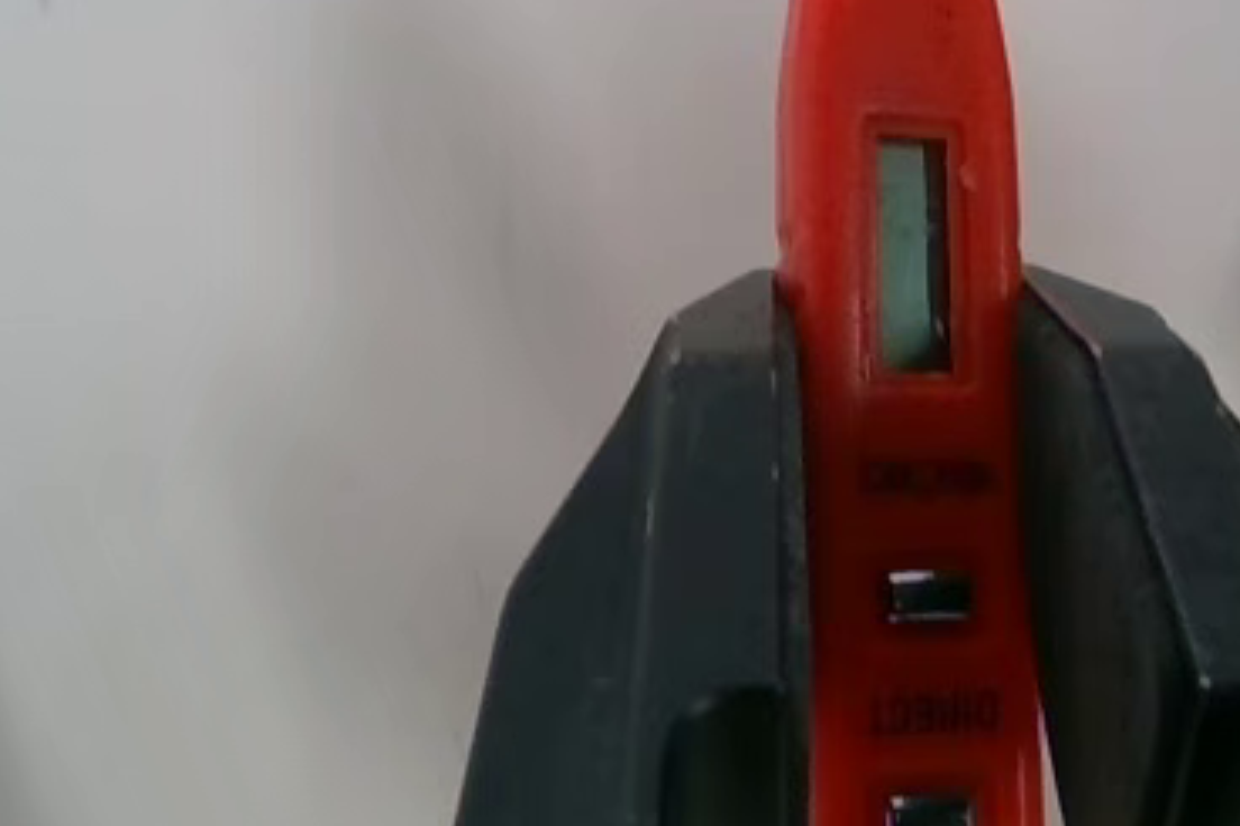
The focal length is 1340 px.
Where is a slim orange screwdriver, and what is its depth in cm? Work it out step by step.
Pixel: (897, 210)
Edge pixels: (779, 192), (1015, 182)
Size in pixels = sqrt((1015 - 779)^2 + (192 - 182)^2) = 236 px
Real size: about 1.6 cm
Depth = focal length * real size / size in pixels = 1340 * 1.6 / 236 = 9.1 cm
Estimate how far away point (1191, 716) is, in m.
0.060
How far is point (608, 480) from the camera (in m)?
0.071
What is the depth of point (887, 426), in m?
0.084
